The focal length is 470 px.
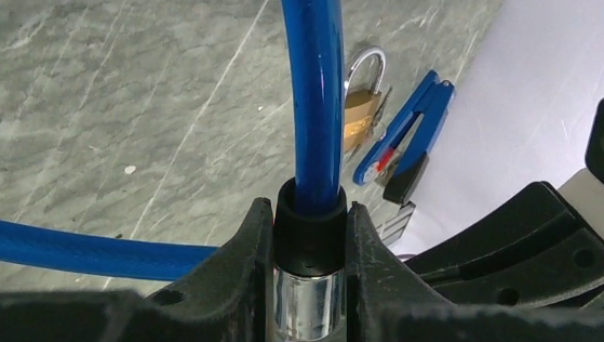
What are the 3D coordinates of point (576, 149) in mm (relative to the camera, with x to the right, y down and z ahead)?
(367, -28, 593)

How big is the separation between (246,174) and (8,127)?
179 mm

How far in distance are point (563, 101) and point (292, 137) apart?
41.7cm

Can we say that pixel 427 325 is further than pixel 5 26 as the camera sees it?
No

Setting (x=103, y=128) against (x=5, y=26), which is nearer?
(x=5, y=26)

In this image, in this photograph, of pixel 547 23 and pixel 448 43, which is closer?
pixel 448 43

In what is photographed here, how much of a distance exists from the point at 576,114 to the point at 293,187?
0.583m

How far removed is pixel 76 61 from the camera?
0.703 feet

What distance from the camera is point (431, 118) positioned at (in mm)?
503

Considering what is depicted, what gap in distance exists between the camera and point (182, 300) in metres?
0.076

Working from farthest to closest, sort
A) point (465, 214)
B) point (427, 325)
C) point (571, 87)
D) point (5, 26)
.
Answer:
point (465, 214)
point (571, 87)
point (5, 26)
point (427, 325)

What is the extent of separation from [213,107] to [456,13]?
12.30 inches

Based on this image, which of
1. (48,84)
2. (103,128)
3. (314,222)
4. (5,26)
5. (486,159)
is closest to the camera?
(314,222)

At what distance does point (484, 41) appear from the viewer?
641 millimetres

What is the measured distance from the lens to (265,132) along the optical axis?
1.154ft

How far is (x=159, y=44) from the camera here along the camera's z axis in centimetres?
24.1

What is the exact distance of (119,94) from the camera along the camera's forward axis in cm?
24.1

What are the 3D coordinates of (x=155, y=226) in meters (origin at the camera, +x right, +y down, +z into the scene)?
(-0.097, 0.037, 0.321)

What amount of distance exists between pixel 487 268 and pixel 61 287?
0.806 feet

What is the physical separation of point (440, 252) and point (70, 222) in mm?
198

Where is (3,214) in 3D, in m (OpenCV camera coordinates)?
(-0.142, 0.021, 0.235)

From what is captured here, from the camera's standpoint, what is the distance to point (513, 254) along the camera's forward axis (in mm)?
190

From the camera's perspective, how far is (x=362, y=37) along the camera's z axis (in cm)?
37.2
